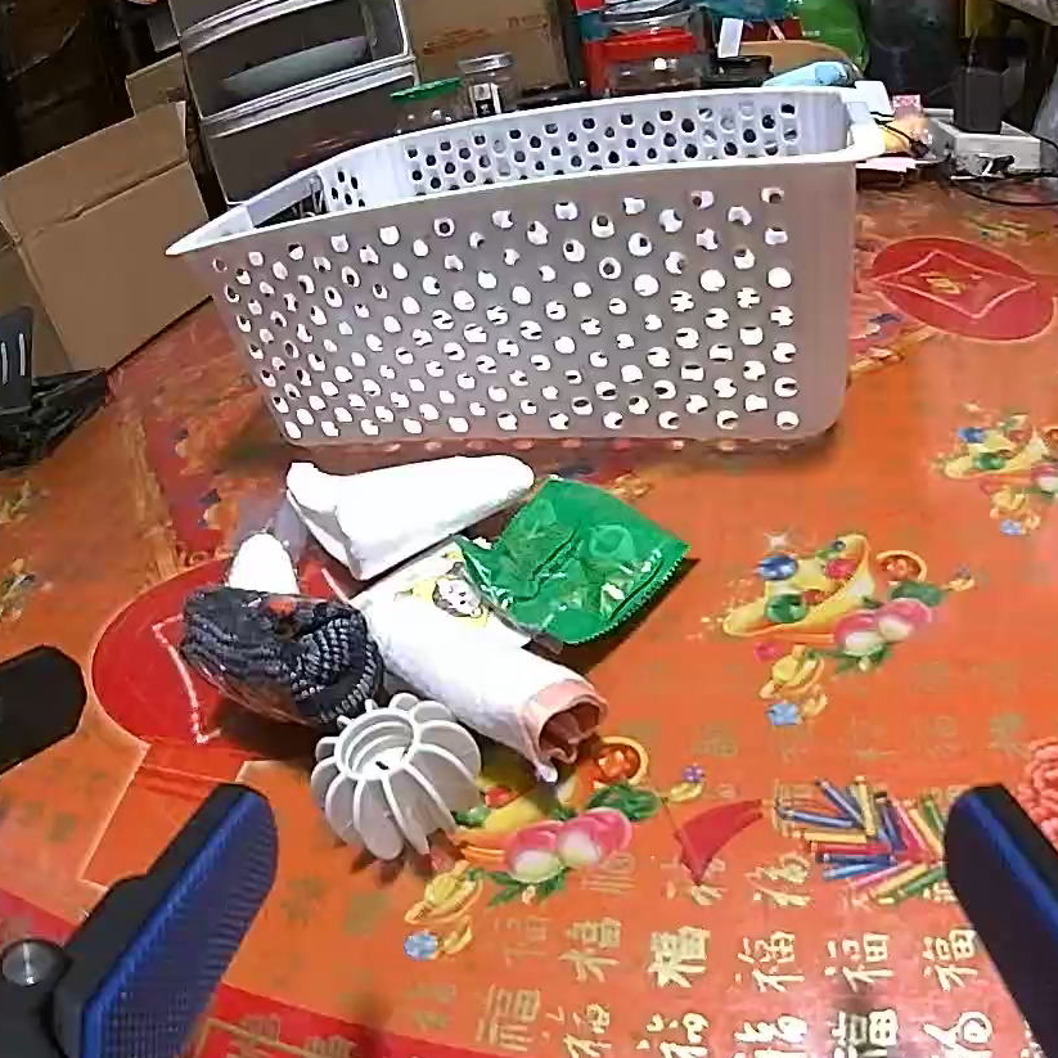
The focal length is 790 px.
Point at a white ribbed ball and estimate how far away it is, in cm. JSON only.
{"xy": [396, 777], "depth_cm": 18.3}
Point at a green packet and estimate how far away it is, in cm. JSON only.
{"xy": [582, 558], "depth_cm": 26.6}
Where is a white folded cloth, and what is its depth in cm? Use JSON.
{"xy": [415, 500], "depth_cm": 28.0}
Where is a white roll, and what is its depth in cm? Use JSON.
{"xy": [480, 667], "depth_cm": 20.5}
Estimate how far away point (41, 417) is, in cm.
44.7
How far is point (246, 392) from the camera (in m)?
0.462
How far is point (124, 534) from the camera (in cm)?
35.7
